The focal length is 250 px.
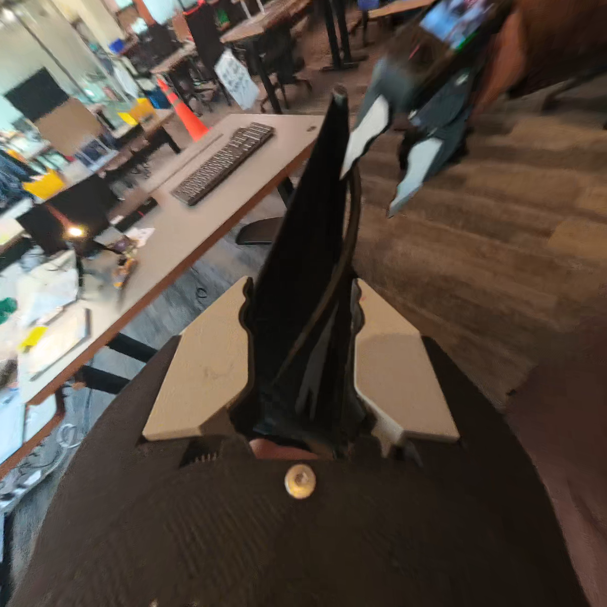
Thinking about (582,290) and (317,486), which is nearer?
(317,486)

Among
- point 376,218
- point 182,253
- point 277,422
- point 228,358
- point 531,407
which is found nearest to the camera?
point 228,358

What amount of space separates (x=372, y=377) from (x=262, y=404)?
0.397 ft

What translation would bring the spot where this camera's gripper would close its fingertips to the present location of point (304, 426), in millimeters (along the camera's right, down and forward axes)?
(2, 136, 97)

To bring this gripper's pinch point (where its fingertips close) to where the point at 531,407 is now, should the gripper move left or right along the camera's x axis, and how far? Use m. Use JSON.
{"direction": "right", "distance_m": 0.223}

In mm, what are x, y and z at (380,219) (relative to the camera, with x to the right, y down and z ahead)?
(479, -523, 1592)

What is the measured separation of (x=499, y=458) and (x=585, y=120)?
7.615 ft

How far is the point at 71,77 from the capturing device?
430.5cm

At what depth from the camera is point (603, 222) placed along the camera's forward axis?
111.5 cm

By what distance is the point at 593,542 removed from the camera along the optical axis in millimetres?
172

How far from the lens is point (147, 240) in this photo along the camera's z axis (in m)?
0.858

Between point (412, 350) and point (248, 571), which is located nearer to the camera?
point (248, 571)

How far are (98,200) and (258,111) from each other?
3104 millimetres

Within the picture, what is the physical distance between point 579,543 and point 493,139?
2.123m

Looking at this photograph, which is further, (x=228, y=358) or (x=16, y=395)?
(x=16, y=395)

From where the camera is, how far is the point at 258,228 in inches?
28.71

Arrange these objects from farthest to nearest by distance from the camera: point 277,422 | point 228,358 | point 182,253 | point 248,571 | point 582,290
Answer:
point 582,290 → point 182,253 → point 277,422 → point 228,358 → point 248,571

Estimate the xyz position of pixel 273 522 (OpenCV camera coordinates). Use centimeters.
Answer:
(-0.5, 3.8, 4.4)

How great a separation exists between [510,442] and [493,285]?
1349mm

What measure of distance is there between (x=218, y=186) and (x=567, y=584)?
101.2 cm

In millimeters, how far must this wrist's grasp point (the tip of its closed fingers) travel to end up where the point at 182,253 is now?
694

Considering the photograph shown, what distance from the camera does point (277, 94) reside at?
11.128 ft

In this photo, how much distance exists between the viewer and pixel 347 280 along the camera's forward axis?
40.3cm

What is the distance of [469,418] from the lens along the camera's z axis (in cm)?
6.5

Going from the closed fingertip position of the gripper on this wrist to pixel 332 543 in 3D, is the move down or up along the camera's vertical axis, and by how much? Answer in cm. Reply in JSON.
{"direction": "down", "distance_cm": 5.5}

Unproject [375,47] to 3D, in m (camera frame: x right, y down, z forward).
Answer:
(0.864, -3.064, 3.045)

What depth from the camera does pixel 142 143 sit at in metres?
1.985
